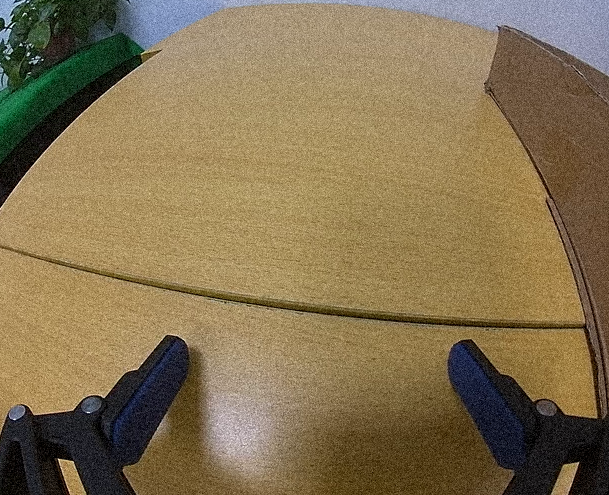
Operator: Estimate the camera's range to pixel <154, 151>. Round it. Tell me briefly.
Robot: 19 centimeters.
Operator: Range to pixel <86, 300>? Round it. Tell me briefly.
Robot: Around 12 centimeters.
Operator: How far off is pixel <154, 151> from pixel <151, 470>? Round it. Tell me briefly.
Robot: Somewhere around 19 centimeters.
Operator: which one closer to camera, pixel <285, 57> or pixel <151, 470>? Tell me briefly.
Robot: Pixel <151, 470>, I think.
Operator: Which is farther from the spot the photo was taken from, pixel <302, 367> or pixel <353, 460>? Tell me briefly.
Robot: Pixel <302, 367>, it's more distant.
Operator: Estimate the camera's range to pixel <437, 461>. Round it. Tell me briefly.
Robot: Around 8 centimeters.
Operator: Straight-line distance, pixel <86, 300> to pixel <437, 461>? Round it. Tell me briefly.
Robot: That's roughly 16 centimeters.
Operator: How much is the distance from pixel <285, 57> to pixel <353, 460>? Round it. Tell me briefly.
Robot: Roughly 34 centimeters.
